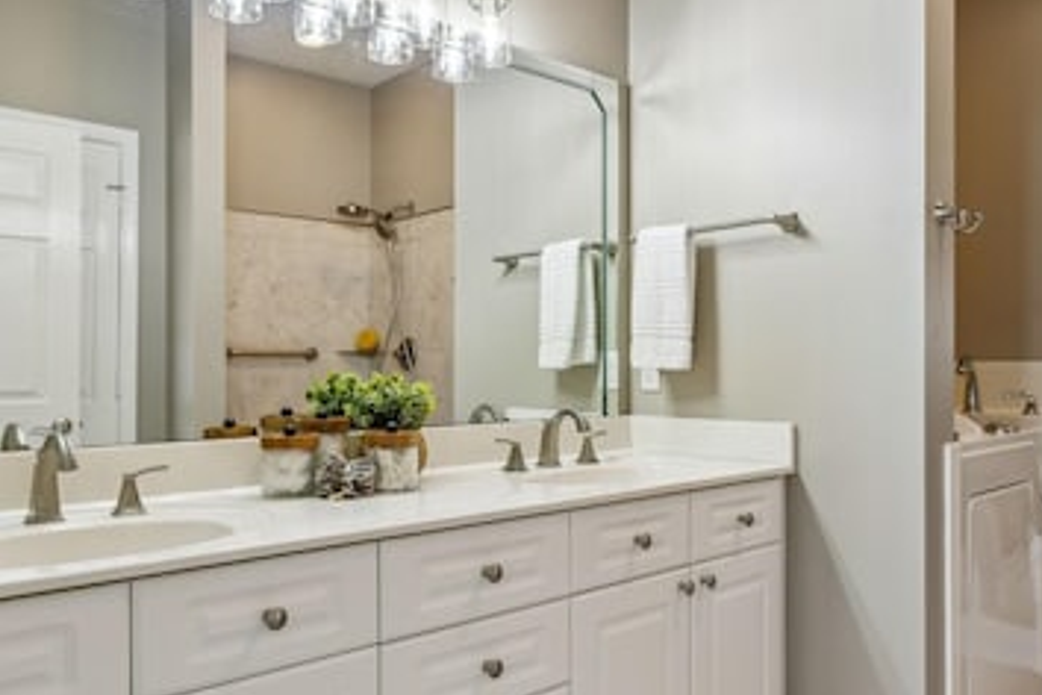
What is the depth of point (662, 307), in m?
2.283
